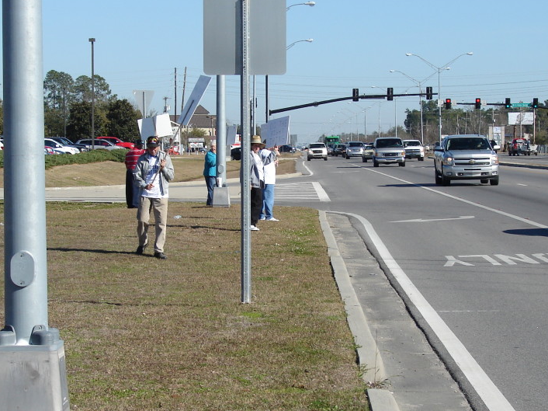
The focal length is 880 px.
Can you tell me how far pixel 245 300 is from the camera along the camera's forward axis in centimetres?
901

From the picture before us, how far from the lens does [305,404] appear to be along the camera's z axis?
564cm

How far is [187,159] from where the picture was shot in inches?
3126

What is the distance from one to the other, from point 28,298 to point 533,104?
7996 cm

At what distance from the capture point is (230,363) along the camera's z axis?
6.66m

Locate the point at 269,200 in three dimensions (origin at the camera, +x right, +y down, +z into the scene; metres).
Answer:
(-0.10, -0.12, 19.59)

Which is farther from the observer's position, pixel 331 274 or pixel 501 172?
pixel 501 172

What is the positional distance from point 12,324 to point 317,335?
10.8 feet

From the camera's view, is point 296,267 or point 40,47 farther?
point 296,267

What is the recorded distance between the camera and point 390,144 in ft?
204

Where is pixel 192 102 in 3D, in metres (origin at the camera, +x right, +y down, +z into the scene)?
(-1.61, -2.03, 17.25)

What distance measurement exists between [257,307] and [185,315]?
82 cm

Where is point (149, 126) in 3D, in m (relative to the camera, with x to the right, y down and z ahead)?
(-2.61, -1.66, 18.35)

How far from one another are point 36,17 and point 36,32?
0.09 meters

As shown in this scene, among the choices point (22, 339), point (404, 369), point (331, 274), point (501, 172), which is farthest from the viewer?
point (501, 172)

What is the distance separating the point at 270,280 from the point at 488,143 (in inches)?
1044

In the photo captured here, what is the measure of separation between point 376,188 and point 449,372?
27919 millimetres

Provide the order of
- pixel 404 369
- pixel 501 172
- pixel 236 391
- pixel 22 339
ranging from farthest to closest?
pixel 501 172
pixel 404 369
pixel 236 391
pixel 22 339

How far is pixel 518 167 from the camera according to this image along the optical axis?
56612mm

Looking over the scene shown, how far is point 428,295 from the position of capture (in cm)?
1042

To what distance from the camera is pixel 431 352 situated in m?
7.61

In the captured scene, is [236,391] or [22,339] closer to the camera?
[22,339]

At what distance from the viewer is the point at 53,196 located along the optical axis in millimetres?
29270
